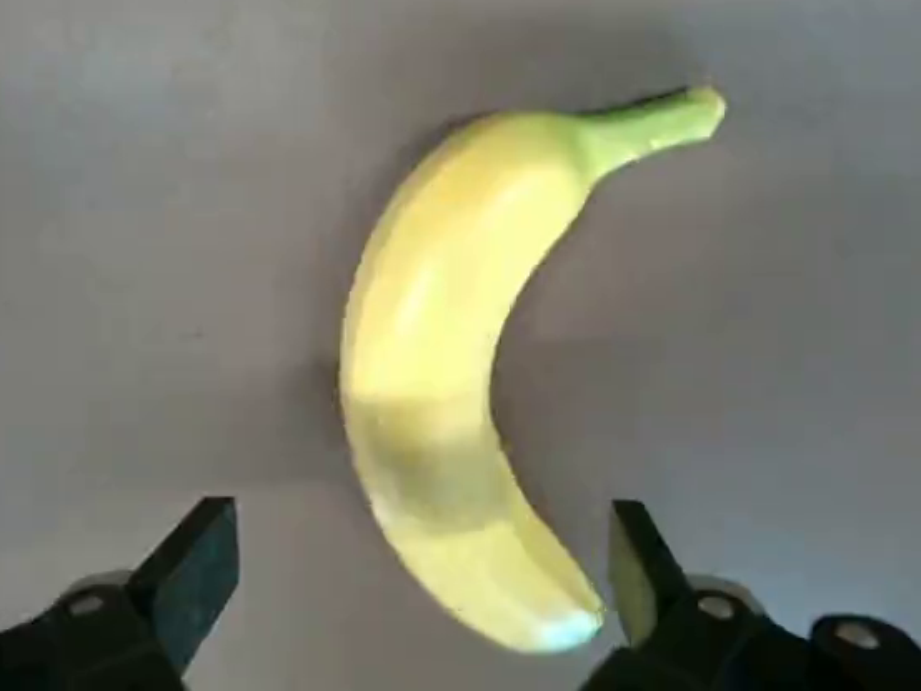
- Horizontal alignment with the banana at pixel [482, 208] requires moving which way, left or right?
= right
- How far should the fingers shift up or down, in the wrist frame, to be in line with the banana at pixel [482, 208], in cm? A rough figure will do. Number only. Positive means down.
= -7
